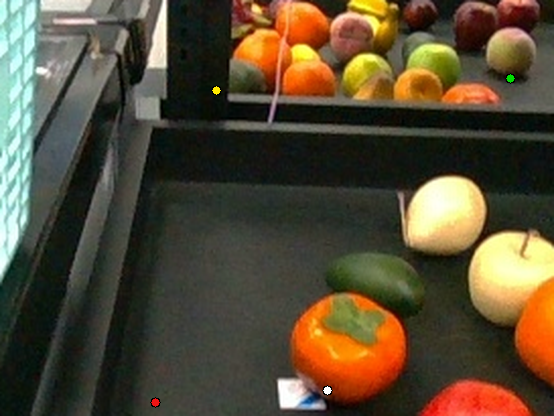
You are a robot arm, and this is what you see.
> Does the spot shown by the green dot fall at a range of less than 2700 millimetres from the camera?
Yep
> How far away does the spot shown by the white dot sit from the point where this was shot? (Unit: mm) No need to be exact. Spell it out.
Six hundred twenty-three millimetres
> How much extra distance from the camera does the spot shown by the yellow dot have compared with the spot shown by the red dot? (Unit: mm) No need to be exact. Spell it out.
Five hundred forty-three millimetres
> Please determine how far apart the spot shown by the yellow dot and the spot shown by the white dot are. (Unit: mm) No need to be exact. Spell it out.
Six hundred forty-three millimetres
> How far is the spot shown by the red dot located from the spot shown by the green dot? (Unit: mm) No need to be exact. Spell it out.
Seven hundred eighty-five millimetres
